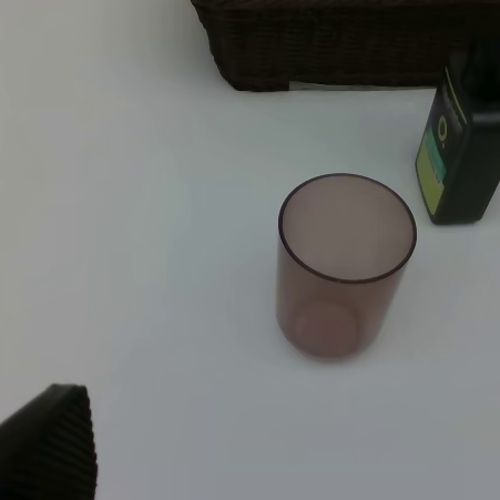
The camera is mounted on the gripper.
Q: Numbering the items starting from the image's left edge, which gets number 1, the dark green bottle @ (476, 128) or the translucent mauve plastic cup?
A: the translucent mauve plastic cup
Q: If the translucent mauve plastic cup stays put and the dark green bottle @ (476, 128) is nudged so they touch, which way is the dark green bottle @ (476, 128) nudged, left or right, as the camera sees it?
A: left
